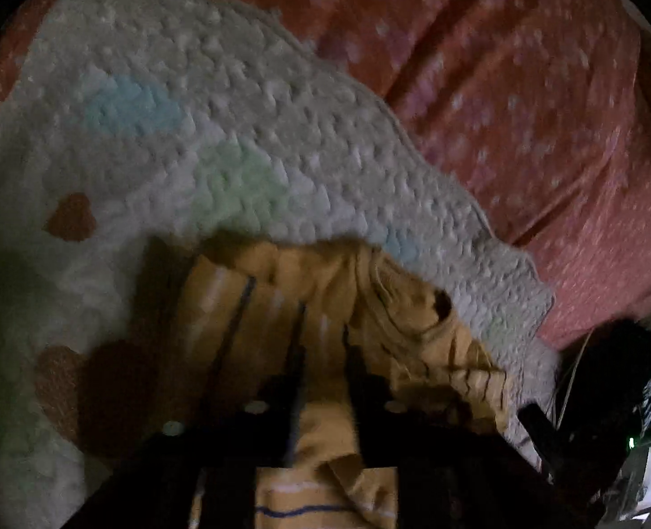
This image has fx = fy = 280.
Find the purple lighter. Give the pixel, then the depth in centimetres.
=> No purple lighter in view.
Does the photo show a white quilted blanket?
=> Yes.
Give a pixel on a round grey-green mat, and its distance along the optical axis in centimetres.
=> Not in the image.
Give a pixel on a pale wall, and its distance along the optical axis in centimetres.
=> Not found.
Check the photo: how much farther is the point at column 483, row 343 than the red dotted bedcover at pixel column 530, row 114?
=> 18.3 centimeters.
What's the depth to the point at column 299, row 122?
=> 20.5 centimeters.
